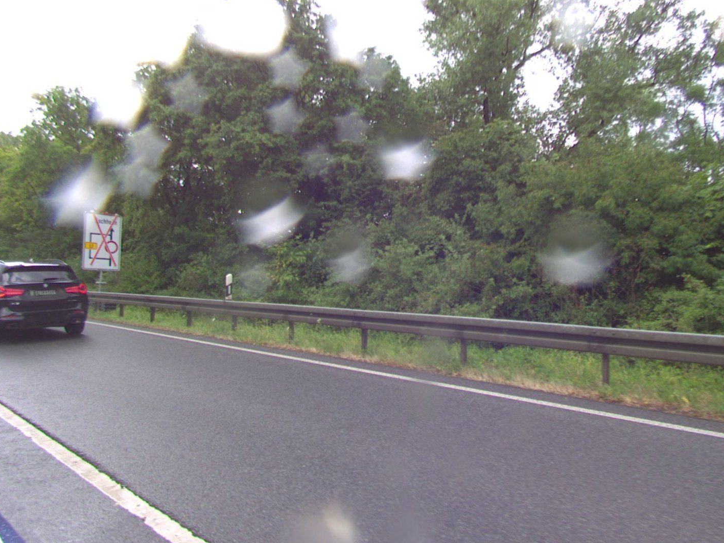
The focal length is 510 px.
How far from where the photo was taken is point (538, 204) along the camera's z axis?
29.9 feet

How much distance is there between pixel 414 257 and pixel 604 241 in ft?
13.2

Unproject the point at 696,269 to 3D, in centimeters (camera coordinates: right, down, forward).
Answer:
(532, -2, 784)

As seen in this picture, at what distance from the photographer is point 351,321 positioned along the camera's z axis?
8776 mm

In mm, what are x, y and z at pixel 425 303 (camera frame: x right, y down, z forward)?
(1180, 576, 9351)

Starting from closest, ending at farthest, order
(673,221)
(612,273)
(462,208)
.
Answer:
(673,221)
(612,273)
(462,208)

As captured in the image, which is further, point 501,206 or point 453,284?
point 501,206

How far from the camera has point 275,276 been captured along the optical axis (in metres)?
13.9

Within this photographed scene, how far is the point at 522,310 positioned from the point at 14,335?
8.84m

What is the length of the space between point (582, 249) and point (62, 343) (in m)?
9.63

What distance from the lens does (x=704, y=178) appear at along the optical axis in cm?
901

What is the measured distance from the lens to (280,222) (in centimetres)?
1603

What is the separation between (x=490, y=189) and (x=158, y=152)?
12.5 m

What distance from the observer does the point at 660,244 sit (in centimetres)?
762

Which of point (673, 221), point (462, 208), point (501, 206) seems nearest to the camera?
point (673, 221)

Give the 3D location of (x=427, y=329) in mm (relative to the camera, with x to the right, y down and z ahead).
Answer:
(993, 839, 7615)

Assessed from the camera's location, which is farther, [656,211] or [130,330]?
[130,330]

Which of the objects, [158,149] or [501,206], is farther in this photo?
[158,149]

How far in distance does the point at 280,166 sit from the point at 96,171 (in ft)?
54.7

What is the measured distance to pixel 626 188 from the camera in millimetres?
8023

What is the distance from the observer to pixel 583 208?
849 cm

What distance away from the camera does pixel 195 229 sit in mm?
20979

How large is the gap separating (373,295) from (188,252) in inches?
449
